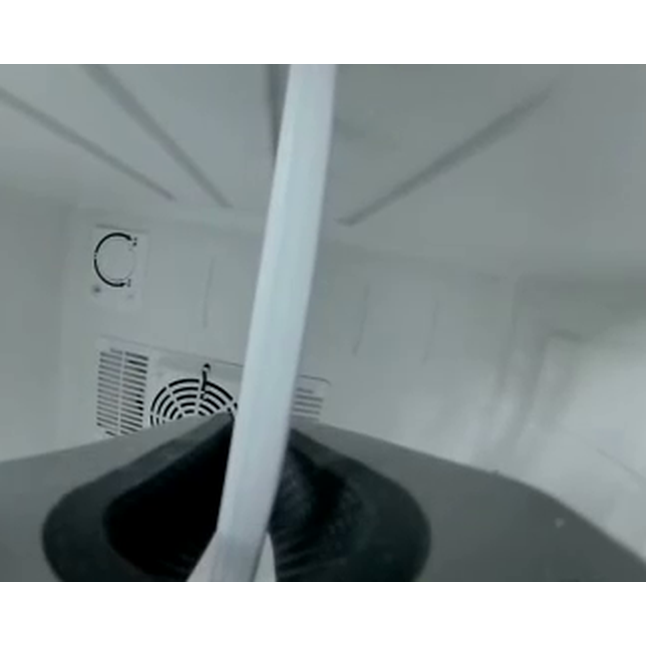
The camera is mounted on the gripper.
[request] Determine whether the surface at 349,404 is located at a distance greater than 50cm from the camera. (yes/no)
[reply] No
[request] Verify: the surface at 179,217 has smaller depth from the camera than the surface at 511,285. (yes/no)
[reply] Yes
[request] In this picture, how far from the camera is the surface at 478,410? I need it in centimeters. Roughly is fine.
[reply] Approximately 27cm
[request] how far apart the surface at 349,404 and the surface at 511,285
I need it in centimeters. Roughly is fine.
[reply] Approximately 17cm
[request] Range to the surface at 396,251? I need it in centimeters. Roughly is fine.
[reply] Approximately 23cm
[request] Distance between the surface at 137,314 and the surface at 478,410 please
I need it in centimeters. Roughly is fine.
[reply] Approximately 31cm
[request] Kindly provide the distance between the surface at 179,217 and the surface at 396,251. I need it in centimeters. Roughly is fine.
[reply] Approximately 17cm
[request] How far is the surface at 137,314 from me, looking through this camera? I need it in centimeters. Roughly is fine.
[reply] Approximately 21cm
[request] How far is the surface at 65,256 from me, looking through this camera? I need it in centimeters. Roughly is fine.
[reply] Approximately 19cm
